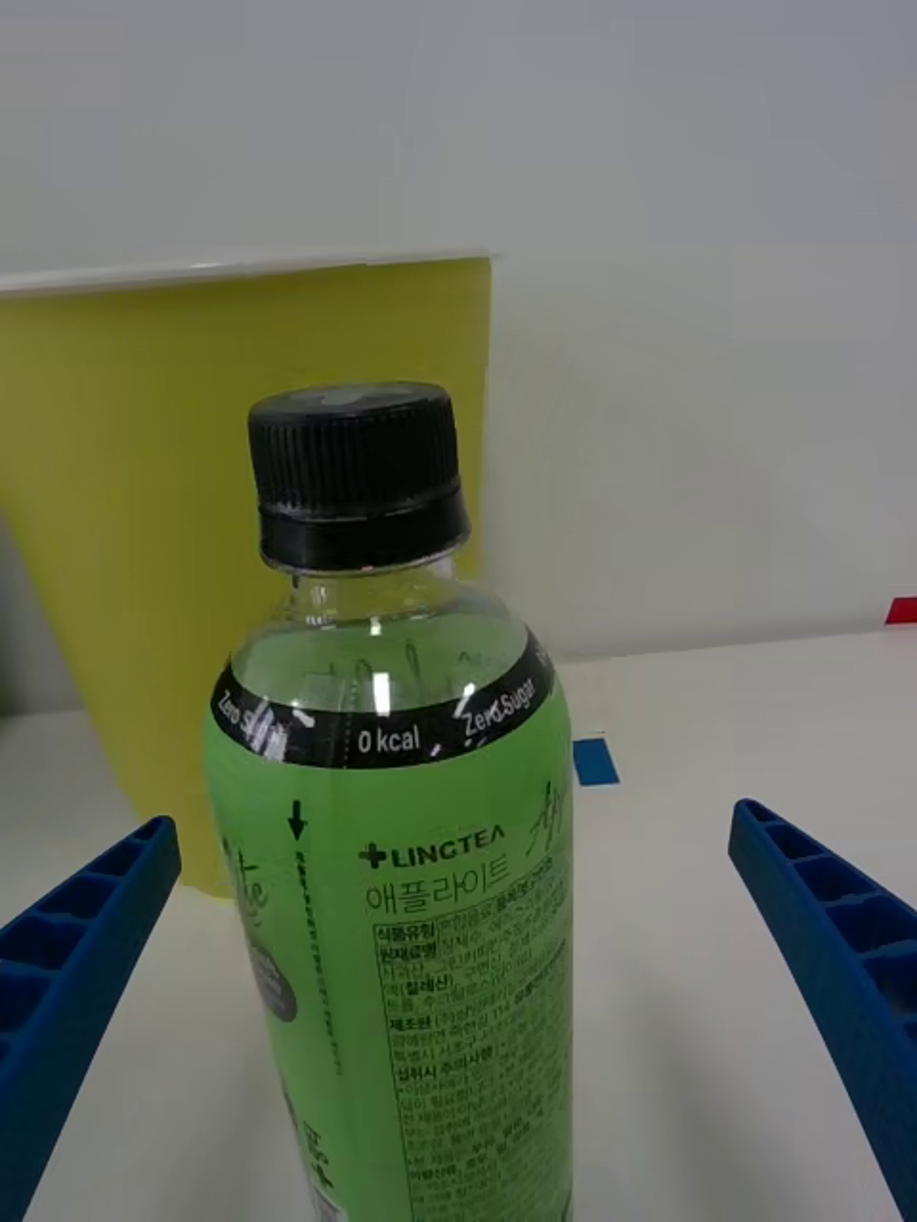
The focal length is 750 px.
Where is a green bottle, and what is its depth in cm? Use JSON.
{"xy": [390, 791], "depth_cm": 10.2}
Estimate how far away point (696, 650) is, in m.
0.48
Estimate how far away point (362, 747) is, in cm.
10.3
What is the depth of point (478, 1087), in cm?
12.8
